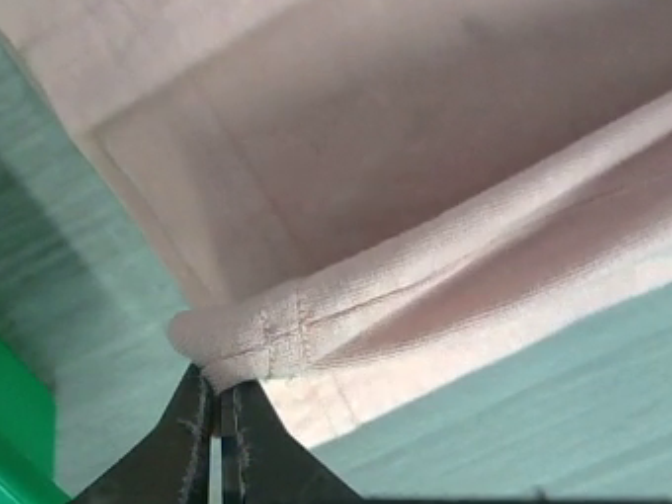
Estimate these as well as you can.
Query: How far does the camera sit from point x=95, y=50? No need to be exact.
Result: about 170 mm
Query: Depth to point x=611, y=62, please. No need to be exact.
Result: about 198 mm
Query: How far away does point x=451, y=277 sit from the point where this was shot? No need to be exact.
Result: about 203 mm
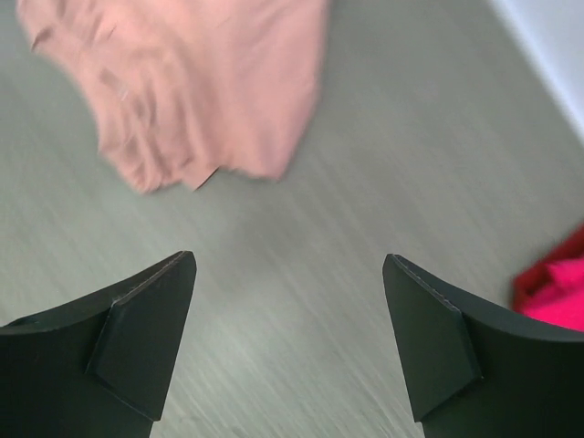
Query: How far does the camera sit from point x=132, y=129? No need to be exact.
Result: about 370 mm
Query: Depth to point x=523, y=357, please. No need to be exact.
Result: about 60 mm
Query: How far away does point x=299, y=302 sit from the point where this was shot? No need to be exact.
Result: about 390 mm
